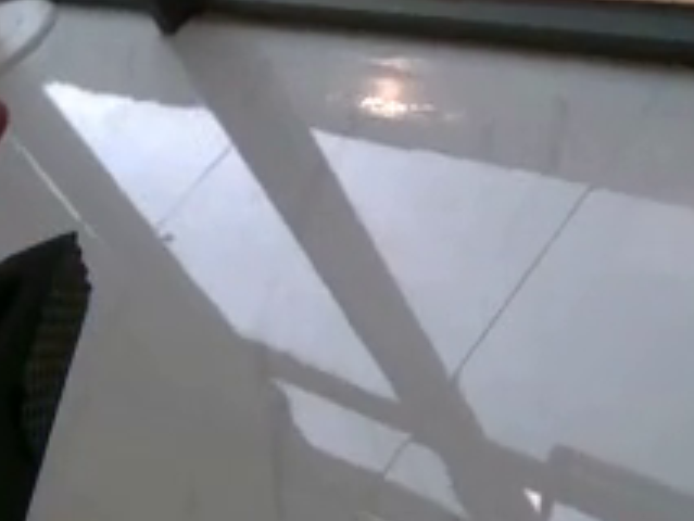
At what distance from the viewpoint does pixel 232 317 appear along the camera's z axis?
54.21 inches

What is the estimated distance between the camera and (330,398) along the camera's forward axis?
1.230m

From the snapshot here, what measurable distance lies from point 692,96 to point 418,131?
371 mm

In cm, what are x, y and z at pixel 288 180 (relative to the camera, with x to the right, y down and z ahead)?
(-8.0, -11.2, 151.6)

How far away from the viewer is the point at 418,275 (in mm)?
1297

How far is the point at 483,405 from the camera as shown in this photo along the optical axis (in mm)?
1146

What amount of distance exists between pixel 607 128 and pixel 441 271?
0.918 feet

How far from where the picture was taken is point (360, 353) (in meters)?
1.254

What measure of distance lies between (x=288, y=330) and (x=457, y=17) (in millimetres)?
543

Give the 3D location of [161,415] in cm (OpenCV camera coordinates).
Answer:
(-22.5, 19.1, 131.6)

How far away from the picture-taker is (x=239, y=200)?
1.533 meters

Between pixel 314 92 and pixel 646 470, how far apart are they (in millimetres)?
831

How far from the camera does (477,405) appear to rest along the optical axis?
115.0 centimetres

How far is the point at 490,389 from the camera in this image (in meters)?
1.155

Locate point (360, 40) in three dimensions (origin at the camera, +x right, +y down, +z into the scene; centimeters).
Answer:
(2.4, -34.2, 167.2)

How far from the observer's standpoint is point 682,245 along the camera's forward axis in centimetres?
116.9

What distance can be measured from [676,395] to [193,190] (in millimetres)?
804

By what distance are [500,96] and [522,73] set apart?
0.154ft
